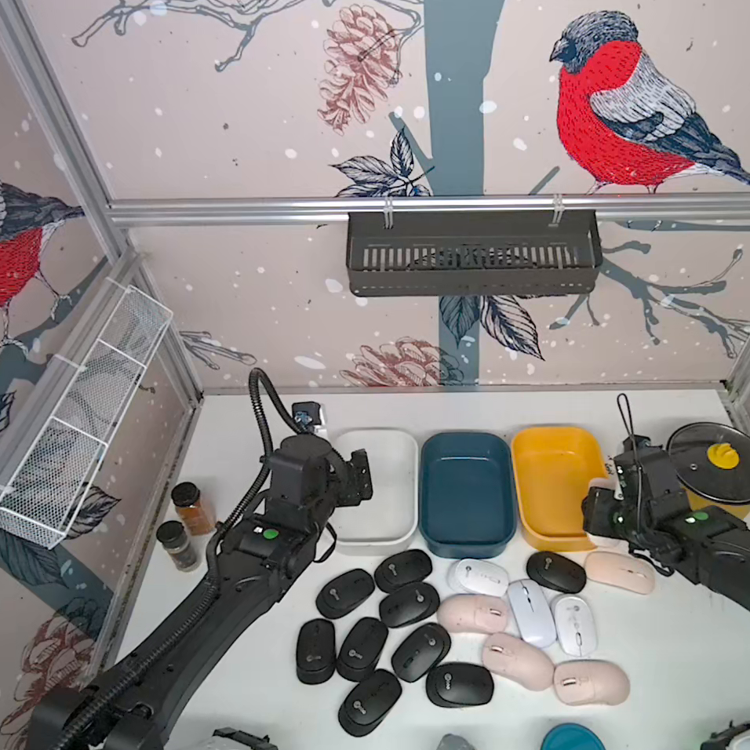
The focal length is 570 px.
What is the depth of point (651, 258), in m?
1.04
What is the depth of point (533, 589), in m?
0.93
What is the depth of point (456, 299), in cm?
112.3
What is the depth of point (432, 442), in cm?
105.9
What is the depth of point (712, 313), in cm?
114.3
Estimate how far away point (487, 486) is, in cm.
106.7
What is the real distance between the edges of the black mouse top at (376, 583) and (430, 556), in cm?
10.0
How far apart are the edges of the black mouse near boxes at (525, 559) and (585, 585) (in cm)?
10.6
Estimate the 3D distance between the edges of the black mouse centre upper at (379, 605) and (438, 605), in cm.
9.5
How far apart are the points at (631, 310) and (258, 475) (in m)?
0.83
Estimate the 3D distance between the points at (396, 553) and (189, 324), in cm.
63.2
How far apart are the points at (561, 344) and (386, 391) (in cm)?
39.2
